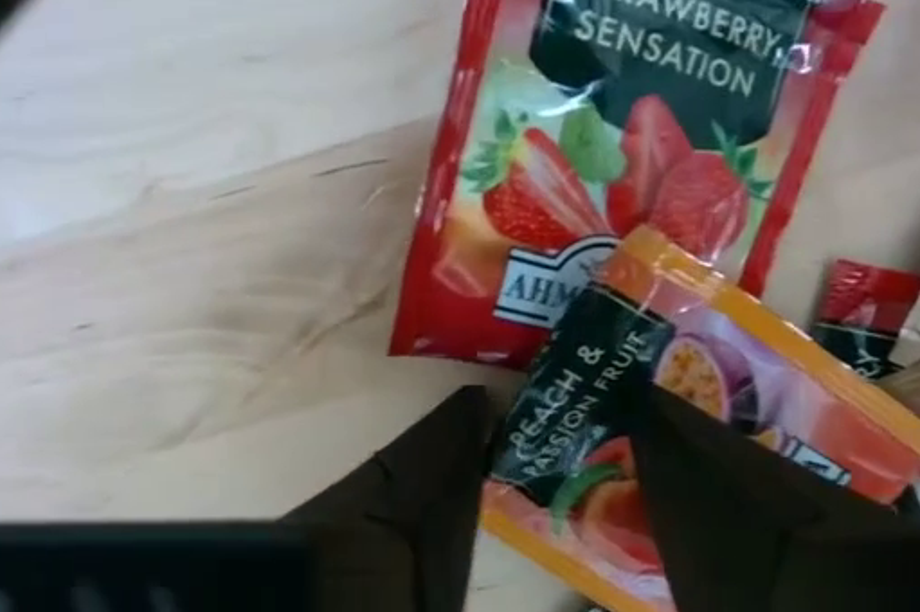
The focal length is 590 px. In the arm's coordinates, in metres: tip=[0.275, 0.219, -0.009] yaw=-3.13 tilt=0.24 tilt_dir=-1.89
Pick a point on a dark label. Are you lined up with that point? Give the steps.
Dark label: pixel (564, 423)
Spot straight below the gripper: (563, 413)
Gap right in the image: about -0.002 m
Gap up in the image: about 0.001 m
Image right, in the arm's axes = (cos(yaw), sin(yaw)) = (cos(-3.13), sin(-3.13)) = (-1.000, -0.012)
Image up, in the arm's axes = (-sin(yaw), cos(yaw)) = (0.012, -1.000)
Move = gap right * image right + gap up * image up = -0.002 * (-1.000, -0.012) + 0.001 * (0.012, -1.000) = (0.002, -0.001) m
New position = tip + move = (0.275, 0.219) + (0.002, -0.001) = (0.277, 0.218) m
Distance to move = sqrt(0.002^2 + (-0.001)^2) = 0.002 m
Lined up (within 0.02 m)? 0.002 < 0.02, so yes
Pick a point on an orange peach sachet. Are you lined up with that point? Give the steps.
Orange peach sachet: pixel (686, 371)
Spot straight below the gripper: (563, 413)
Gap right in the image: about 0.018 m
Gap up in the image: about 0.010 m
Image right, in the arm's axes = (cos(yaw), sin(yaw)) = (cos(-3.13), sin(-3.13)) = (-1.000, -0.012)
Image up, in the arm's axes = (-sin(yaw), cos(yaw)) = (0.012, -1.000)
Move = gap right * image right + gap up * image up = 0.018 * (-1.000, -0.012) + 0.010 * (0.012, -1.000) = (-0.018, -0.010) m
New position = tip + move = (0.275, 0.219) + (-0.018, -0.010) = (0.257, 0.209) m
Distance to move = sqrt((-0.018)^2 + (-0.010)^2) = 0.021 m
Lined up (within 0.02 m)? 0.021 >= 0.02, so no
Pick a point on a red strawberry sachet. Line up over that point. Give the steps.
Red strawberry sachet: pixel (631, 144)
Spot straight below the gripper: (563, 413)
Gap right in the image: about 0.009 m
Gap up in the image: about 0.047 m
Image right, in the arm's axes = (cos(yaw), sin(yaw)) = (cos(-3.13), sin(-3.13)) = (-1.000, -0.012)
Image up, in the arm's axes = (-sin(yaw), cos(yaw)) = (0.012, -1.000)
Move = gap right * image right + gap up * image up = 0.009 * (-1.000, -0.012) + 0.047 * (0.012, -1.000) = (-0.008, -0.047) m
New position = tip + move = (0.275, 0.219) + (-0.008, -0.047) = (0.267, 0.172) m
Distance to move = sqrt((-0.008)^2 + (-0.047)^2) = 0.048 m
Lined up before moving (within 0.02 m)? 0.048 >= 0.02, so no
